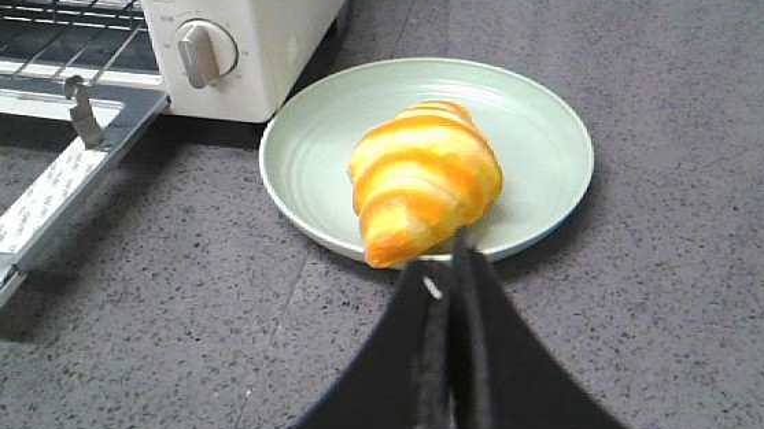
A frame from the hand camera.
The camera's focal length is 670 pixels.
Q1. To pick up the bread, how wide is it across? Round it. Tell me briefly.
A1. The span of the bread from edge to edge is 8 cm.

